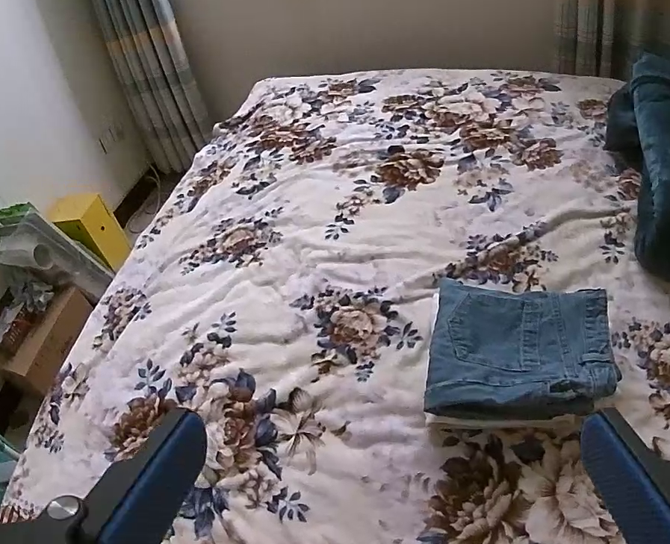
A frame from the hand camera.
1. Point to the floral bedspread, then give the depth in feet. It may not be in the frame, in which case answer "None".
x=314, y=248, 3 ft
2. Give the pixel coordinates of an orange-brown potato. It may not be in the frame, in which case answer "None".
None
